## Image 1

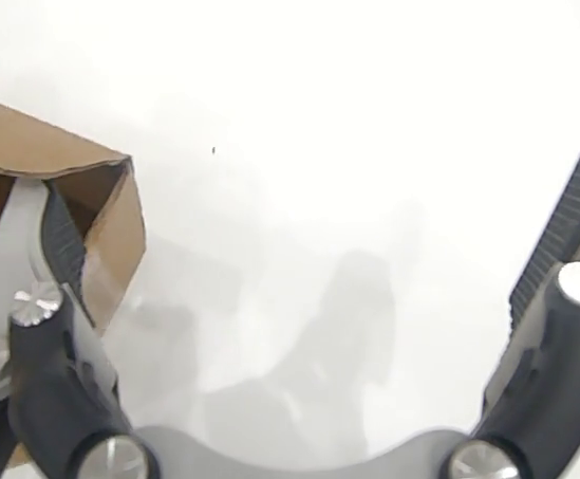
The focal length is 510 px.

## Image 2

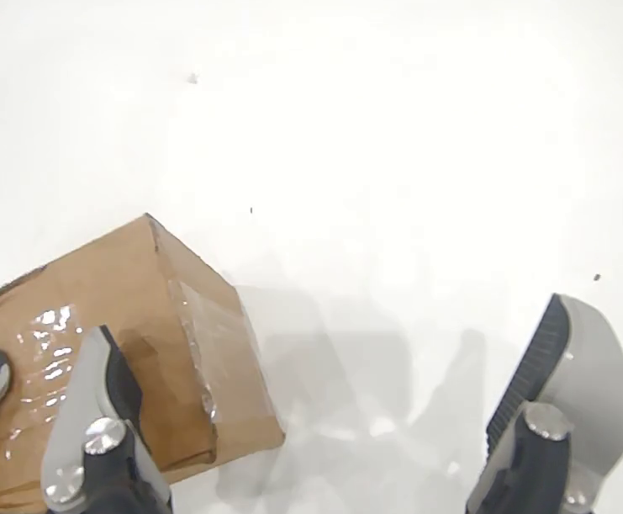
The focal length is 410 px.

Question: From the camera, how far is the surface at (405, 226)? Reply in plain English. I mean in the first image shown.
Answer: The surface at (405, 226) appears at a camera distance of 243 mm.

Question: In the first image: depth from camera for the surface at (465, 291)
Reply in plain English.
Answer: The surface at (465, 291) sits 240 mm from the camera.

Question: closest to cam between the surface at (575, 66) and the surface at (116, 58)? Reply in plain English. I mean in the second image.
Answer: Between the surface at (575, 66) and the surface at (116, 58), the one that comes first in depth is the surface at (575, 66).

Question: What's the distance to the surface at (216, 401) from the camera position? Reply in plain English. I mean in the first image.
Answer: From where the picture was taken, the surface at (216, 401) is about 203 mm away.

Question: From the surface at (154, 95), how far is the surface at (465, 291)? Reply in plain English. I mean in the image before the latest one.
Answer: The segment joining the surface at (154, 95) and the surface at (465, 291) has a length of 170 mm.

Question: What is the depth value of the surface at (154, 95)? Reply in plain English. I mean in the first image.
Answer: The depth of the surface at (154, 95) is 234 mm.

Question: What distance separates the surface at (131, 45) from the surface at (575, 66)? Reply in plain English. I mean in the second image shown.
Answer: The distance of the surface at (131, 45) from the surface at (575, 66) is about 283 mm.

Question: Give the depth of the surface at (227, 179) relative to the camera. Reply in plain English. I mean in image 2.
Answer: The surface at (227, 179) is at a depth of 236 mm.

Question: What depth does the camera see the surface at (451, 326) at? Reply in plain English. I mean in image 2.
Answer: Relative to the camera, the surface at (451, 326) sits at a depth of 185 mm.

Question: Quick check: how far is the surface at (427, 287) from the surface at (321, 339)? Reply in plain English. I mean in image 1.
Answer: Measured point to point, the surface at (427, 287) and the surface at (321, 339) are 55 mm apart.

